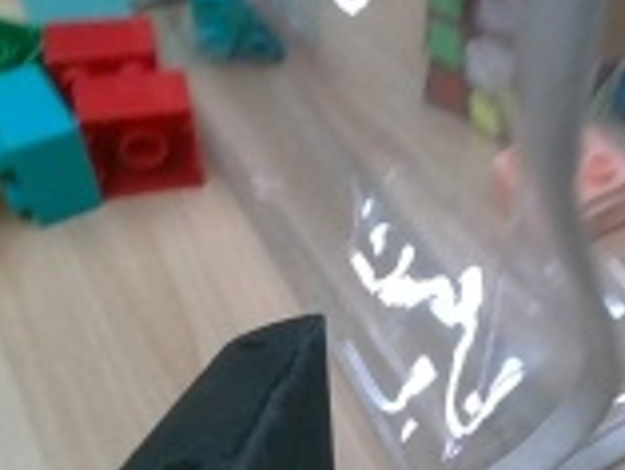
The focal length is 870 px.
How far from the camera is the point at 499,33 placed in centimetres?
27.6

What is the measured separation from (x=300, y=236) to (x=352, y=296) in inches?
1.11

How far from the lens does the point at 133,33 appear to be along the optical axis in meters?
0.290

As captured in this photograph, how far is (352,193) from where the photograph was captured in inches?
11.32

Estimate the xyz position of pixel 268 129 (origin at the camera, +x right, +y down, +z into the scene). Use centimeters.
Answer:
(-1.3, -3.5, 30.8)

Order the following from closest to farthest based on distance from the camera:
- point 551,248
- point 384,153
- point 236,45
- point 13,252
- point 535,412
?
1. point 551,248
2. point 535,412
3. point 13,252
4. point 384,153
5. point 236,45

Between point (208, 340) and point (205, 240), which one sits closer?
point (208, 340)

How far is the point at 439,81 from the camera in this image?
30.6cm

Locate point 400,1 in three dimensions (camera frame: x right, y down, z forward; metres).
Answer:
(0.037, -0.093, 0.358)

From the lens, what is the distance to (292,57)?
334mm

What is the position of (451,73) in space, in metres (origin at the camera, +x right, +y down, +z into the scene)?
(0.048, -0.055, 0.300)

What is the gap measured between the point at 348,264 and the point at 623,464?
0.101 metres

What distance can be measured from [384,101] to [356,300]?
90 mm

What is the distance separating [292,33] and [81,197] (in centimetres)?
10.9

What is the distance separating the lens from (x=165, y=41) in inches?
13.36

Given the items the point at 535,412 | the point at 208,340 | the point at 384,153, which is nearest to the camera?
the point at 535,412

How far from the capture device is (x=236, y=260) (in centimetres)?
27.0

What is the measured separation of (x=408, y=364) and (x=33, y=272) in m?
0.110

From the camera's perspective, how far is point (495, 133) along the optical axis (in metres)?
0.303

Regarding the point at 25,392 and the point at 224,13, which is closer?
the point at 25,392

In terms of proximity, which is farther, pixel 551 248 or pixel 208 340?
pixel 208 340

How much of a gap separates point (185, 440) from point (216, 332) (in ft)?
0.590

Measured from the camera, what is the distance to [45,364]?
9.78 inches
